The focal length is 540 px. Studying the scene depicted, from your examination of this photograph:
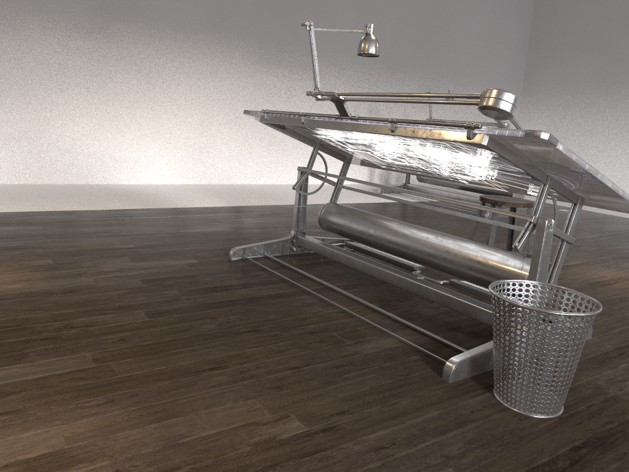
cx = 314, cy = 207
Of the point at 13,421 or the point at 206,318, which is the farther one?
the point at 206,318

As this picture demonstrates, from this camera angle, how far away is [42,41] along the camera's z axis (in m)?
5.45

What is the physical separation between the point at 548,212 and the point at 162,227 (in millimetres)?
4821

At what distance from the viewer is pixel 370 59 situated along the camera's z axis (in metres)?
7.90

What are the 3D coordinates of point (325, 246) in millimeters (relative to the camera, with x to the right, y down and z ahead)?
(65, 234, 3307)

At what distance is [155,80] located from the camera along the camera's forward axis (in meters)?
6.16

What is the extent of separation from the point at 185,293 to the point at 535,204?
1.65 metres

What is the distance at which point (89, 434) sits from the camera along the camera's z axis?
1.47 metres

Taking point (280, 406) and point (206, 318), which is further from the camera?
point (206, 318)

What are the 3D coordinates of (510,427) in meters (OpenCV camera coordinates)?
(0.61, 0.68, 1.68)

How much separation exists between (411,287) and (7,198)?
12.4 feet

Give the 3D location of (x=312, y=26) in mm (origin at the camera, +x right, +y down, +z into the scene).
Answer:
(-10, -831, 2501)

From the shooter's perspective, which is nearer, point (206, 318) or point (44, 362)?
point (44, 362)

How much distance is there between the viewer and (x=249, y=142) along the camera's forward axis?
6999 mm

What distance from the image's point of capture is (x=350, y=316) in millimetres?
2535

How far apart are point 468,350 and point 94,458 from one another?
1314mm

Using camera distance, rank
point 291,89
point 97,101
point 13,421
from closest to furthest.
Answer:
point 13,421
point 97,101
point 291,89

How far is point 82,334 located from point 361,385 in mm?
1082

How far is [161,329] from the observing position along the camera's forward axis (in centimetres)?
221

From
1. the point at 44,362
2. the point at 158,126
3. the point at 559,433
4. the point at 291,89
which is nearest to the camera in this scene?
the point at 559,433

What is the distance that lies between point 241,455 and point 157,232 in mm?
2673

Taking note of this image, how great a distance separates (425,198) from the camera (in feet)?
23.4

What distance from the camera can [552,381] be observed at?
6.64ft
